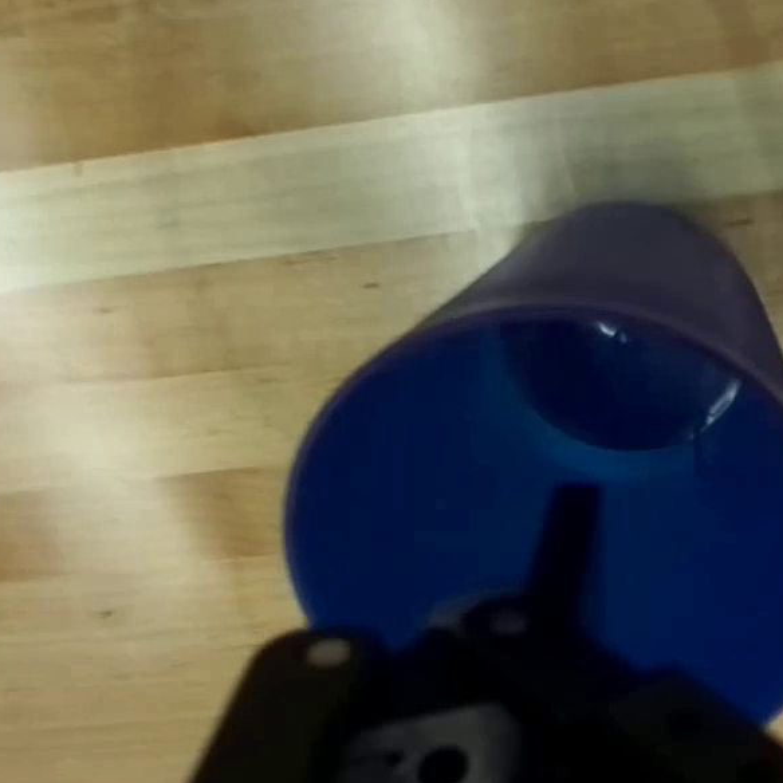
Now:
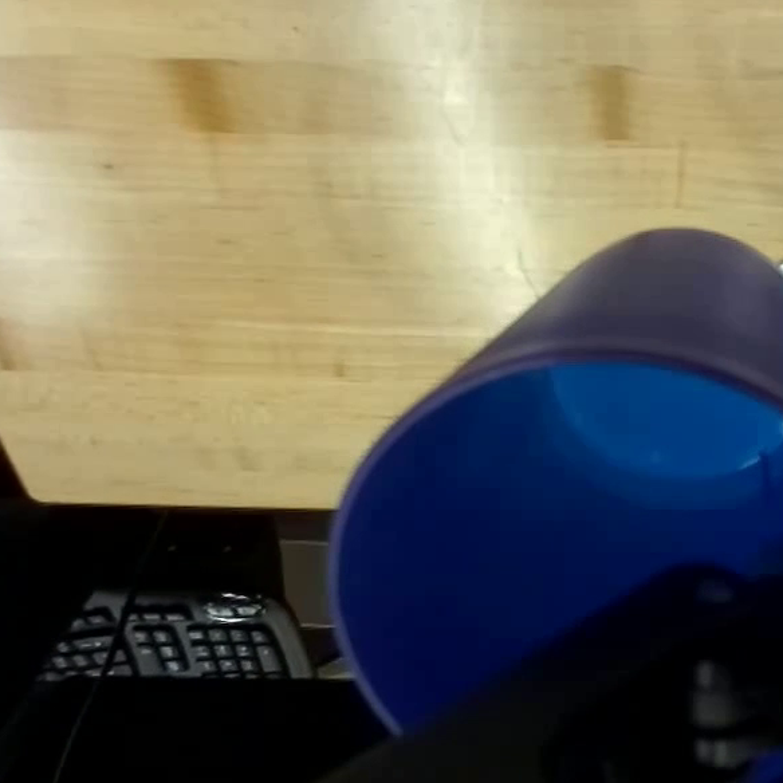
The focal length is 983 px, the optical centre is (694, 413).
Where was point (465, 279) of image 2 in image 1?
hidden
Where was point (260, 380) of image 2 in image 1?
out of view
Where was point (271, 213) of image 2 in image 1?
hidden
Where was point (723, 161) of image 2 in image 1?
out of view
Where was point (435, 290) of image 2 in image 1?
hidden
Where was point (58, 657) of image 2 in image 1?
out of view
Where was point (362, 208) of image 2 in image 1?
hidden
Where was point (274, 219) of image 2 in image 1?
hidden
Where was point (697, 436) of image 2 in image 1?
out of view
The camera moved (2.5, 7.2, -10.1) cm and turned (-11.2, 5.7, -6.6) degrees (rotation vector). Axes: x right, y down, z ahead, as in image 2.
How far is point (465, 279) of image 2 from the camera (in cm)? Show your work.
In image 1: hidden, so can't triangulate
Depth ≈ 37.9 cm
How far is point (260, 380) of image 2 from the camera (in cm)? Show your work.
In image 1: out of view, so can't triangulate
Depth ≈ 40.6 cm
